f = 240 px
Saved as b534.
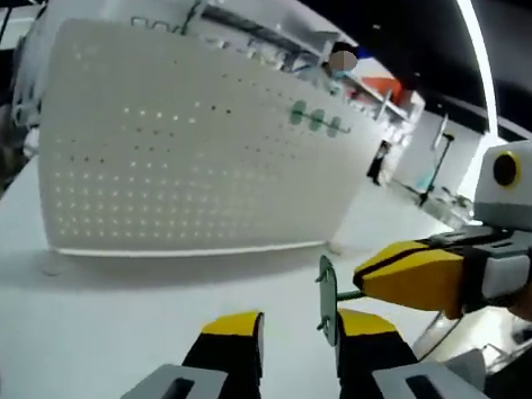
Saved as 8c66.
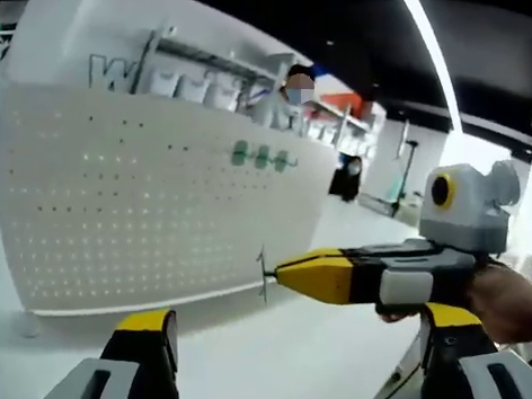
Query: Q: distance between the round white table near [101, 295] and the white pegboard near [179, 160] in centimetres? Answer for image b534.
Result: 25.2 centimetres
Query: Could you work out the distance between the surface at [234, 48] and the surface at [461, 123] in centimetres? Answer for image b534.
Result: 533.2 centimetres
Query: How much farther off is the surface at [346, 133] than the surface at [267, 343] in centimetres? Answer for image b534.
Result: 17.3 centimetres
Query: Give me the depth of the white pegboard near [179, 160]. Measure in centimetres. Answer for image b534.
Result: 35.6 centimetres
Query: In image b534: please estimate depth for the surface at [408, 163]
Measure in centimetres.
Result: 458.8 centimetres
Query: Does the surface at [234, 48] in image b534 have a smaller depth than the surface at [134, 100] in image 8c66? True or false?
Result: false
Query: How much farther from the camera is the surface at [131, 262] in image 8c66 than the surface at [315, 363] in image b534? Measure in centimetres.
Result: 4.8 centimetres
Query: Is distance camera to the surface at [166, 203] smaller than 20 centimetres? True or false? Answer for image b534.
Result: false
